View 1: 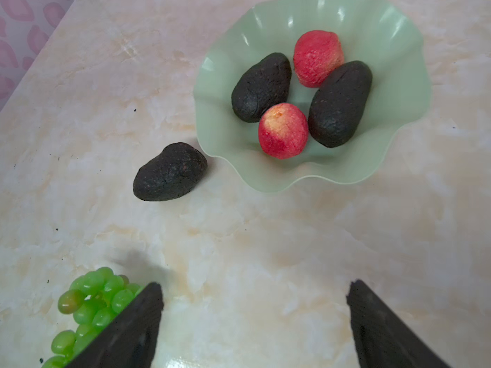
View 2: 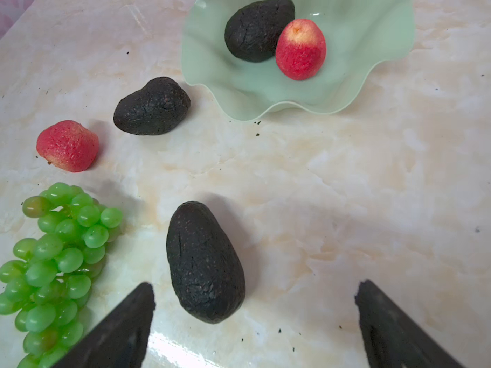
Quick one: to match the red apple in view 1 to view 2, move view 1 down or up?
Up.
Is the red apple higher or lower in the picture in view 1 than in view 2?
Lower.
